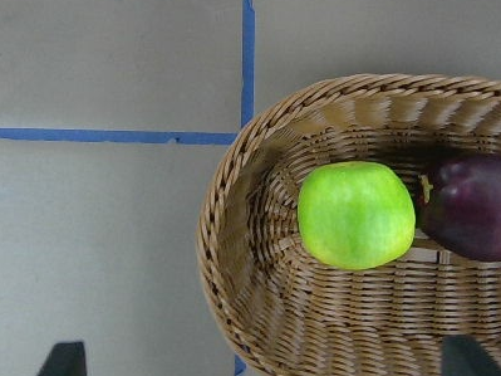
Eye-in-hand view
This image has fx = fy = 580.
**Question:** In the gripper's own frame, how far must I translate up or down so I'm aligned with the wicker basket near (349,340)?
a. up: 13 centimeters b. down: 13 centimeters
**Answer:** b.

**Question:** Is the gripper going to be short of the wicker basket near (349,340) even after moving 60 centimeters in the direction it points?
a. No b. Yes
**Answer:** a.

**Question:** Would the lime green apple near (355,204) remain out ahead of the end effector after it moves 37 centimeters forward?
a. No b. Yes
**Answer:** a.

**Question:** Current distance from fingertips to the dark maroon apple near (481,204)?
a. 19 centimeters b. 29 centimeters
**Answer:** b.

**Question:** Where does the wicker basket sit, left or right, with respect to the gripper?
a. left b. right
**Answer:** b.

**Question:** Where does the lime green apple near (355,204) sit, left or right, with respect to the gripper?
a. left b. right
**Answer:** b.

